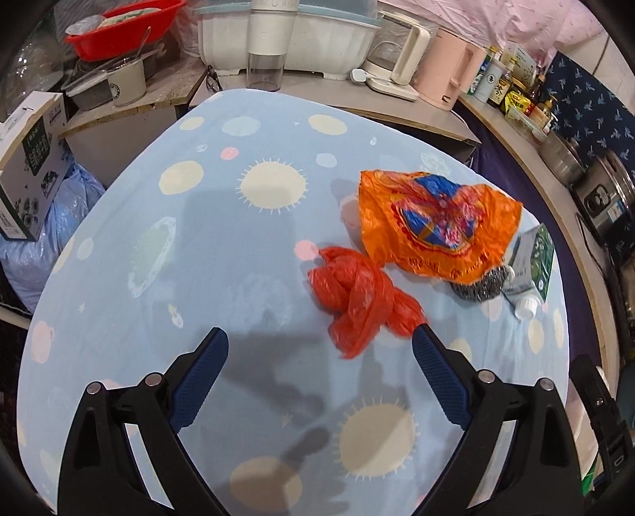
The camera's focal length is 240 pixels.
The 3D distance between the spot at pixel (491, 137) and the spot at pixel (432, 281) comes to 615 millimetres.
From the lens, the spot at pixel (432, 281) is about 207 millimetres away.
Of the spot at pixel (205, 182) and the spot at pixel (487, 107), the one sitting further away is the spot at pixel (487, 107).
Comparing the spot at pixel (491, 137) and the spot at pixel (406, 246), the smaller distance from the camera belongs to the spot at pixel (406, 246).
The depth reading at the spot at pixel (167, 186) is 198 millimetres.
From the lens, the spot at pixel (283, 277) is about 181 millimetres away.
